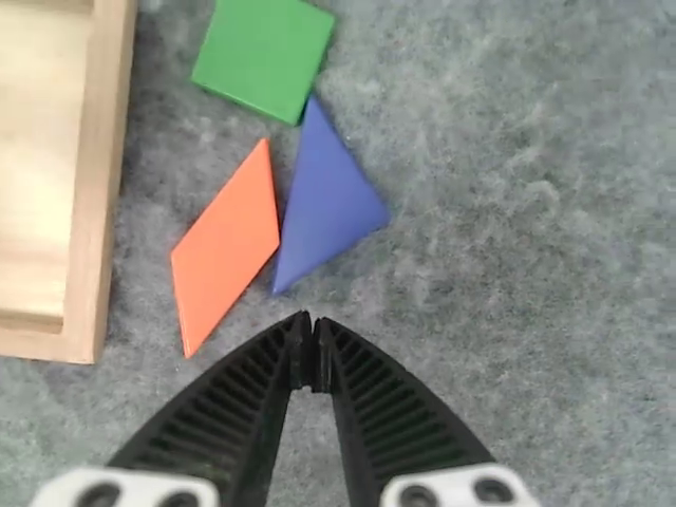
What's the distance from my viewpoint to point (167, 38)? Approx. 157 mm.
Is it point (166, 47) or point (521, 458) that's farther from the camera? Point (521, 458).
Depth difference? point (630, 399) vs. point (126, 42). Approx. 35 mm.
